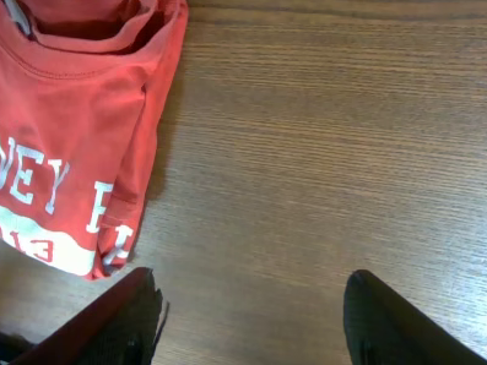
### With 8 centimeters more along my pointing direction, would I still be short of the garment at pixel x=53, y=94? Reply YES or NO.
YES

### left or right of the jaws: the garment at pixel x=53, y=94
left

